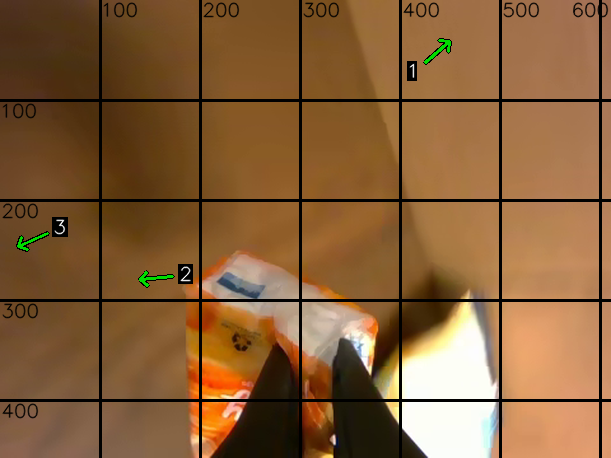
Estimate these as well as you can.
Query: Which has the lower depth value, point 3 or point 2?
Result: point 3
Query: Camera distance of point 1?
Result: 32.0 cm
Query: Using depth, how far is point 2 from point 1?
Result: 28.3 cm
